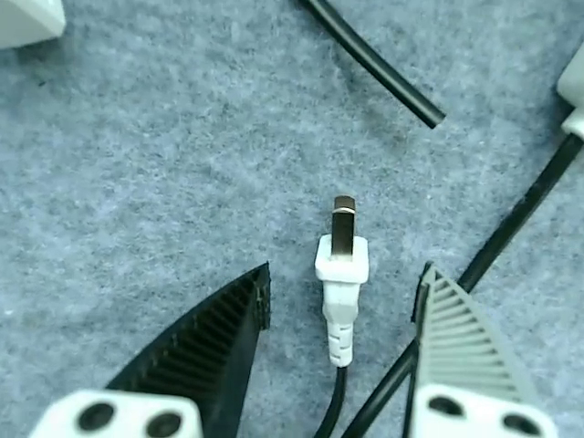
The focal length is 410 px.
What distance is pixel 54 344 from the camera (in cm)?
13.5

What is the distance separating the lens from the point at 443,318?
0.323 feet

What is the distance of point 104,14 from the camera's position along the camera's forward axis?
112 millimetres

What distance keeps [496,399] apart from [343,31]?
3.67 inches

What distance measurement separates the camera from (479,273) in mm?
133

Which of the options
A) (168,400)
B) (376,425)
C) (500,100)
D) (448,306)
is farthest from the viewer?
(376,425)

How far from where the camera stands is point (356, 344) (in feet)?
0.463

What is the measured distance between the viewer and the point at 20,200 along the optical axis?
12.3 cm

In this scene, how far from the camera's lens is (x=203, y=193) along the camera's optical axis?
12.6 centimetres

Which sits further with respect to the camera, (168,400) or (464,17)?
(464,17)

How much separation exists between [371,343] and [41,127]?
0.123m

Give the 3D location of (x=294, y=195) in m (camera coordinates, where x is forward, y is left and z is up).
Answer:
(0.127, -0.001, 0.007)

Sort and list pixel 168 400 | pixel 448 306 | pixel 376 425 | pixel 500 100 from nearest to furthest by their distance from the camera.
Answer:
pixel 168 400 < pixel 448 306 < pixel 500 100 < pixel 376 425

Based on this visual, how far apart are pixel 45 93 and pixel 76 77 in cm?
1.0

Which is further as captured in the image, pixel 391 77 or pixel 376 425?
pixel 376 425

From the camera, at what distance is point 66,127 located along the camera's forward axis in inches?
4.69

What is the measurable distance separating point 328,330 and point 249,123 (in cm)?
6.7

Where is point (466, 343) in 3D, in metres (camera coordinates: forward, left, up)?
(0.090, -0.038, -0.027)

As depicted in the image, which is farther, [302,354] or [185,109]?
[302,354]

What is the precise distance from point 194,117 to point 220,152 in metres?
0.012

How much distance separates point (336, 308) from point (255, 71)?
0.235ft

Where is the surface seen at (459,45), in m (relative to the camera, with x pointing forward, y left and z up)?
(0.119, -0.048, 0.050)

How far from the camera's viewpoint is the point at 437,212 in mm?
131
